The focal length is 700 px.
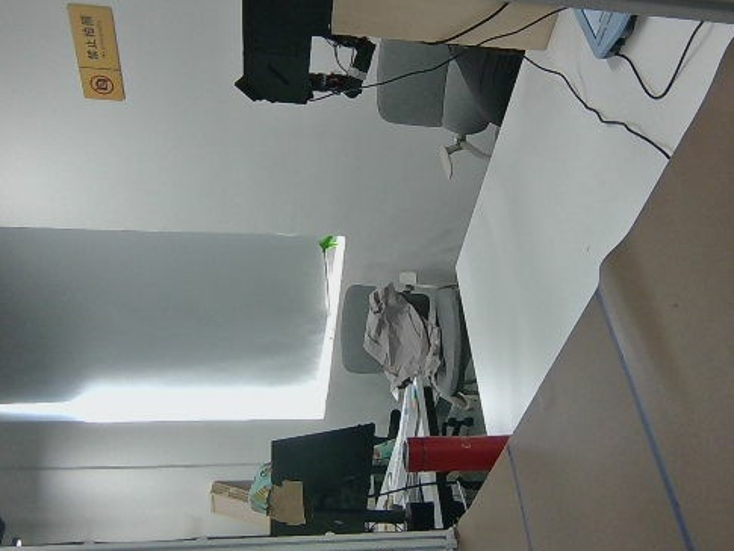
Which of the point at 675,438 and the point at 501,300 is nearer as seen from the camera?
the point at 675,438

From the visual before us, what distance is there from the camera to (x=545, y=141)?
1253 millimetres

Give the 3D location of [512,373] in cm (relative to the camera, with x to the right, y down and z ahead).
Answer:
(29.5, 19.8, 142.0)

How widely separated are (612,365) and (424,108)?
1837 mm

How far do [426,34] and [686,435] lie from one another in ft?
2.74

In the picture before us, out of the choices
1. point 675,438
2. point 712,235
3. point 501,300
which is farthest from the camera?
point 501,300

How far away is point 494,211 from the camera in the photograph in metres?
1.54

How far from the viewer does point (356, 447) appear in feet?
7.22

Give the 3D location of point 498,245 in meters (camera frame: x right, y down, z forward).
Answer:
(0.288, -0.065, 1.517)

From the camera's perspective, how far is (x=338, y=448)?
218.3cm

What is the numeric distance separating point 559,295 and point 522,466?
0.977 feet

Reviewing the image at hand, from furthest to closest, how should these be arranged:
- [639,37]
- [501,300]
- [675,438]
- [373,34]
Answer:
[501,300], [373,34], [639,37], [675,438]

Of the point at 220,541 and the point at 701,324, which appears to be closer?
the point at 701,324

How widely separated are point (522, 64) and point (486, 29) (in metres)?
0.20

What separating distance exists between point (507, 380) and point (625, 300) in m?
0.71

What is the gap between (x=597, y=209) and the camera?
1.05m

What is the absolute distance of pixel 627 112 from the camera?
3.138 feet

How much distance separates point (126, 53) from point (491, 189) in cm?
173.1

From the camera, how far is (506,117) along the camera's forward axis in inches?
57.62

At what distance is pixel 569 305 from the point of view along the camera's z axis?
1145mm

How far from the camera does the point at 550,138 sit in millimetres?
1229

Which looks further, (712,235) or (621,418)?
(621,418)

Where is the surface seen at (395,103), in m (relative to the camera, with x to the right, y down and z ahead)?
(0.102, -0.612, 2.462)
